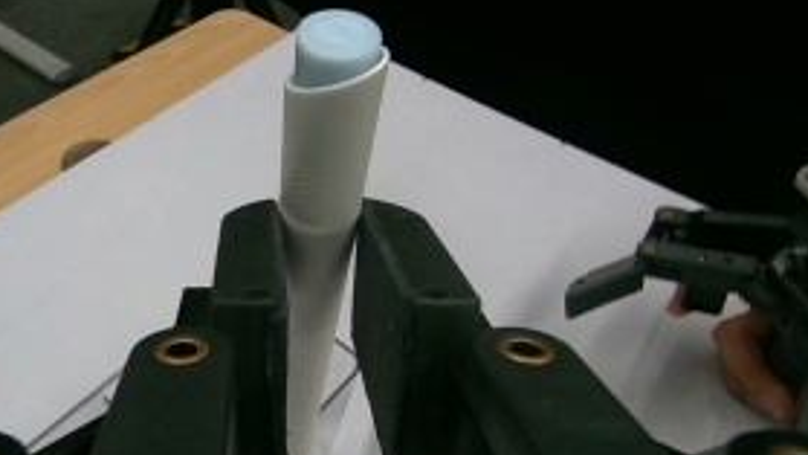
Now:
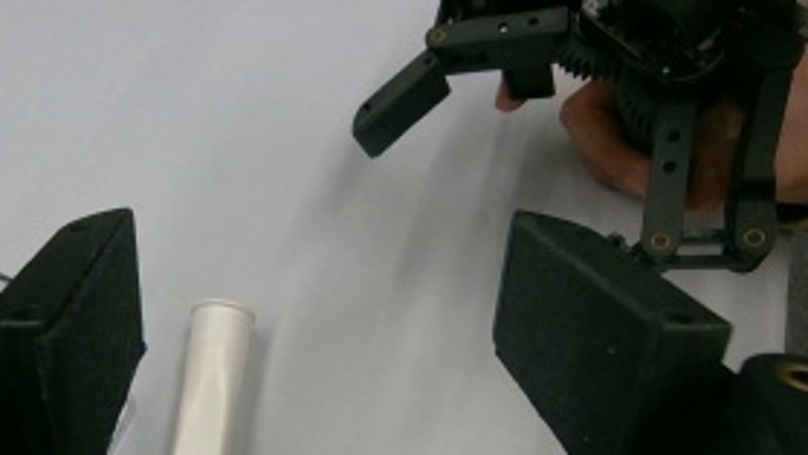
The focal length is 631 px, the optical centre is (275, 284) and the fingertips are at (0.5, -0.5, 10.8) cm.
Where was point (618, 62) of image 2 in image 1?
[790, 309]
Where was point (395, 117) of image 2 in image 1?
[594, 295]
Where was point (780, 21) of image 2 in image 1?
out of view
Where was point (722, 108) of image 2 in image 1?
out of view
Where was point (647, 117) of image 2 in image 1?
[807, 355]
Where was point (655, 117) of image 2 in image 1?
out of view
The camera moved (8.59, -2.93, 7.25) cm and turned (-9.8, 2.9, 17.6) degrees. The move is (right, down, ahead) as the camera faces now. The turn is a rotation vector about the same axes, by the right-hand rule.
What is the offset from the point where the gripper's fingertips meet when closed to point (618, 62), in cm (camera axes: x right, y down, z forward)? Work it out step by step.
In image 1: (790, 309)
Lens distortion: small
Corrected for the turn = (790, 309) rotated by (9.8, -2.9, -17.6) degrees = (720, 52)
Shift in x = 720 - 618 = 102 px
Pixels from centre = 720 - 275 = 445 px
Depth = (focal length · move right - pixels from centre · move ahead) / shift = (631 · 8.59 - 445 · 7.25) / 102 = (5420.29 - 3226.25) / 102 = 2194.04 / 102 = 21.5 cm
Right of the camera = (x - centre x) · depth / focal length = (618 - 275) · 21.5 / 631 = 11.7 cm
Down from the camera = (y - centre y) · depth / focal length = (62 - 284) · 21.5 / 631 = -7.6 cm
From the fingertips = (right, down, depth) - fingertips = (11.7, -7.6, 21.5) - (0.5, -0.5, 10.8) = (11.2, -7.1, 10.7) cm
Between the fingers? no
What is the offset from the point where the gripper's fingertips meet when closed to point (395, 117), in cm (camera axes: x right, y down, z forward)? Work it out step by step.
In image 1: (594, 295)
Lens distortion: small
Corrected for the turn = (594, 295) rotated by (9.8, -2.9, -17.6) degrees = (534, 96)
Shift in x = 534 - 395 = 139 px
Pixels from centre = 534 - 275 = 259 px
Depth = (focal length · move right - pixels from centre · move ahead) / shift = (631 · 8.59 - 259 · 7.25) / 139 = (5420.29 - 1877.75) / 139 = 3542.54 / 139 = 25.5 cm
Right of the camera = (x - centre x) · depth / focal length = (395 - 275) · 25.5 / 631 = 4.8 cm
Down from the camera = (y - centre y) · depth / focal length = (117 - 284) · 25.5 / 631 = -6.7 cm
From the fingertips = (right, down, depth) - fingertips = (4.8, -6.7, 25.5) - (0.5, -0.5, 10.8) = (4.3, -6.2, 14.7) cm
Between the fingers? no
